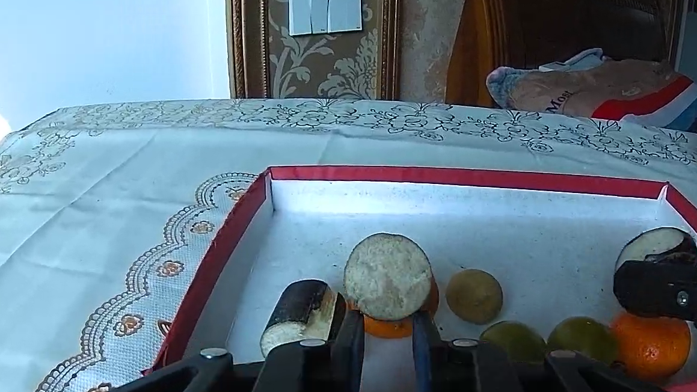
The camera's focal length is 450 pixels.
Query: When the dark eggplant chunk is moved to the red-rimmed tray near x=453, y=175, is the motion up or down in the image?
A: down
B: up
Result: B: up
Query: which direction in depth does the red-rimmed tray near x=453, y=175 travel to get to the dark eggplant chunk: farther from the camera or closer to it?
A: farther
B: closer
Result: B: closer
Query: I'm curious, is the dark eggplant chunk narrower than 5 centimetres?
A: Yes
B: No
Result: A: Yes
